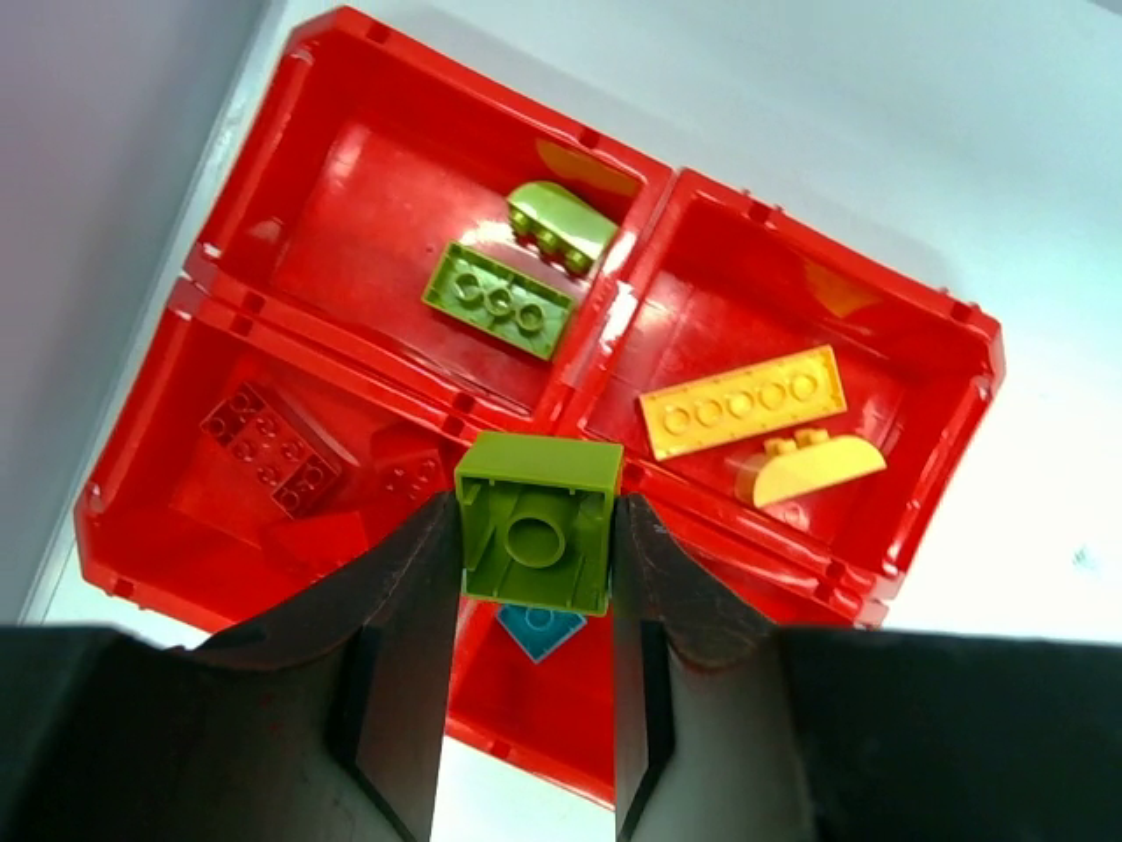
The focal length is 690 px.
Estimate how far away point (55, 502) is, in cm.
34.4
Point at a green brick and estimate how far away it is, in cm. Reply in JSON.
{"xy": [535, 495], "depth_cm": 13.9}
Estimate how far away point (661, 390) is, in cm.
33.7
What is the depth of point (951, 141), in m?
0.34
